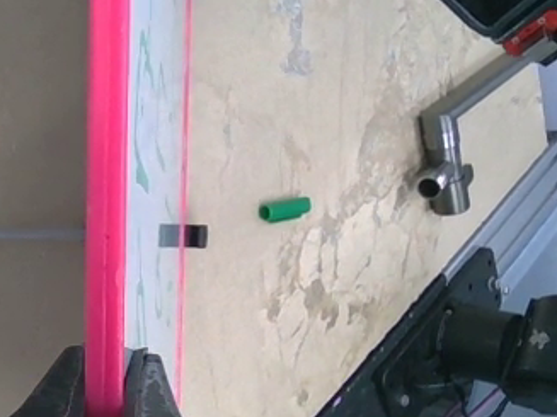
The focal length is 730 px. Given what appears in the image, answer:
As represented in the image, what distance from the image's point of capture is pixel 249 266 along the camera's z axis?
0.488 metres

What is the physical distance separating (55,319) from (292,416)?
8.99 inches

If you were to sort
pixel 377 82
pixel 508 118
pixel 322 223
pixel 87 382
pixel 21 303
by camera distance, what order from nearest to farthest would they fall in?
pixel 87 382 < pixel 21 303 < pixel 322 223 < pixel 377 82 < pixel 508 118

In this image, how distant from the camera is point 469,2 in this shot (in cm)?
25.5

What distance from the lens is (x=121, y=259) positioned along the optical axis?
0.109 metres

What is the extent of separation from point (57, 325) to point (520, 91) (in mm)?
562

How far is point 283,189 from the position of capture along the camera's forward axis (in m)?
0.509

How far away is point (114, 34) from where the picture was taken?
0.108 m

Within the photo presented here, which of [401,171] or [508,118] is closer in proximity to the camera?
[401,171]

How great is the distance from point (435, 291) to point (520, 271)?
16.4 centimetres

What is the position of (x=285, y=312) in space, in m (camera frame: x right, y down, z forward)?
(0.003, 0.074, 0.522)

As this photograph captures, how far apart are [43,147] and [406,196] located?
35.3 cm

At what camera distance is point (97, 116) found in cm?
10.8

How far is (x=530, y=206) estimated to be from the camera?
2.643ft

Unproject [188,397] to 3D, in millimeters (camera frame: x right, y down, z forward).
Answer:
(-58, 119, 454)

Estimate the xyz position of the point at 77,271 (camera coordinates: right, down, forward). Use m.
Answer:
(-0.108, 0.034, 0.380)

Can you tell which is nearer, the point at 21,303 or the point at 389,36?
the point at 21,303

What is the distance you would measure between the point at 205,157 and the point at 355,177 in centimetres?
15.9

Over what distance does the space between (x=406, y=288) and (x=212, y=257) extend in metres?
0.241

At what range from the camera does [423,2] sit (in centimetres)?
62.7

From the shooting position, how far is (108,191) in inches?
4.26

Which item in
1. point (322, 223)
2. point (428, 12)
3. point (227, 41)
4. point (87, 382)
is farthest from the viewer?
point (428, 12)
